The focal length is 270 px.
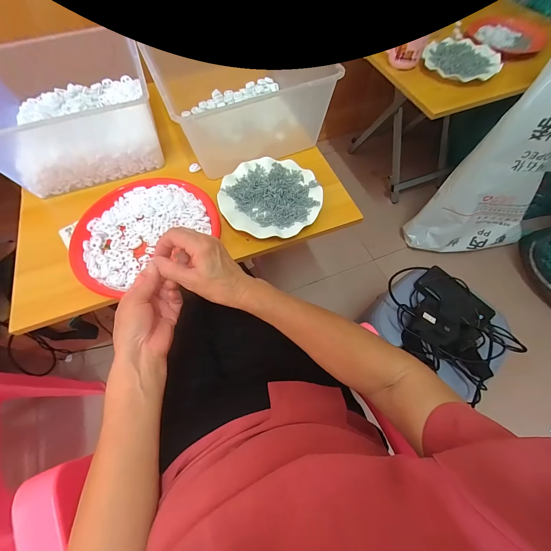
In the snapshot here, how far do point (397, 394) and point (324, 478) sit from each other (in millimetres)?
123

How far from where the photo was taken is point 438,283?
0.61m

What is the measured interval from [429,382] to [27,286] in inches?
23.46

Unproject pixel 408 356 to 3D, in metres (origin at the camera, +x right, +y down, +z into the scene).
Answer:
(0.146, 0.090, 0.297)

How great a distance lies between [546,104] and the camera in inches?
22.30

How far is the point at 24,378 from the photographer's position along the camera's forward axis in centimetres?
62.1

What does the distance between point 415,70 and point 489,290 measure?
85.0 centimetres

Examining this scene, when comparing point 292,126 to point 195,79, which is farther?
point 195,79

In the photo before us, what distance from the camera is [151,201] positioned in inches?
19.14

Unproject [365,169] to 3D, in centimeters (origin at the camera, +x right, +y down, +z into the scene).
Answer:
(37.5, -44.1, 112.3)

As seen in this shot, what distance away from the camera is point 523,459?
0.577ft

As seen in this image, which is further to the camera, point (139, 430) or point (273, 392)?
point (273, 392)

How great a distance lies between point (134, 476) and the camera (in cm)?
26.3

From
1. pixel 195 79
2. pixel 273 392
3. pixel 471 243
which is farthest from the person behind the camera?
pixel 471 243

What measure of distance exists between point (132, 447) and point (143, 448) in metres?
0.01

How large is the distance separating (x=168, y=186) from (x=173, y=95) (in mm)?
491

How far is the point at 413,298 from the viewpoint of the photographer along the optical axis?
0.61 m

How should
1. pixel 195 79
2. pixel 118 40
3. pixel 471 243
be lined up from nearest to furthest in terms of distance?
pixel 118 40
pixel 195 79
pixel 471 243

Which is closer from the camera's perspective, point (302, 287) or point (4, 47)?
point (4, 47)

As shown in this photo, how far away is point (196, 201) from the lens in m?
0.48

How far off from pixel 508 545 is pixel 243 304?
0.27 meters

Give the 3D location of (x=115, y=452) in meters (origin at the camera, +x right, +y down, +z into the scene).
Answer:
(-0.157, 0.173, 0.264)

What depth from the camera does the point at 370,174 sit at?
1.11 meters
